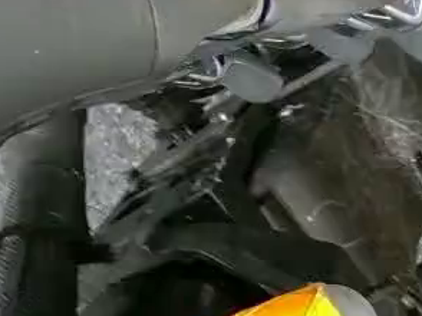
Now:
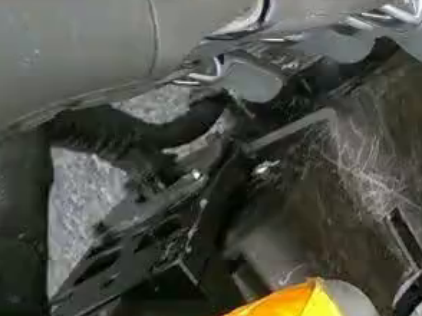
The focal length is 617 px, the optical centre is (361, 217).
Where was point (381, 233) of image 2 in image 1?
[405, 175]
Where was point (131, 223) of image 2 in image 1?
[162, 167]
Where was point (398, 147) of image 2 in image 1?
[420, 89]
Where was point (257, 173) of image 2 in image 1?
[281, 116]
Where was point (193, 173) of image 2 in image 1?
[220, 116]
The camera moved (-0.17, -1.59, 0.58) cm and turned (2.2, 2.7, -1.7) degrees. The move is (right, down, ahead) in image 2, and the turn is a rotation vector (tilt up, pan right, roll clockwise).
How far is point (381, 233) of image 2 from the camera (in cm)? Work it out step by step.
Same point in image 1: (405, 175)
Lens distortion: small
Corrected for the turn = (405, 175) rotated by (-2.2, -2.7, 1.7) degrees = (377, 200)
Disparity in y = 200 - 233 = -33 px
Pixels from centre = 200 - 217 = -17 px
Depth = (focal length × move down - pixels from centre × move ahead) / disparity = (617 × (-1.59) - (-17) × 0.58) / (-33) = (-981.03 - (-9.86)) / (-33) = -971.17 / (-33) = 29.4 cm
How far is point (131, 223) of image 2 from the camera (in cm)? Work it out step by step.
Same point in image 1: (162, 167)
Lens distortion: small
Corrected for the turn = (162, 167) rotated by (-2.2, -2.7, 1.7) degrees = (131, 184)
Disparity in y = 184 - 223 = -39 px
Pixels from centre = 184 - 217 = -33 px
Depth = (focal length × move down - pixels from centre × move ahead) / disparity = (617 × (-1.59) - (-33) × 0.58) / (-39) = (-981.03 - (-19.14)) / (-39) = -961.89 / (-39) = 24.7 cm
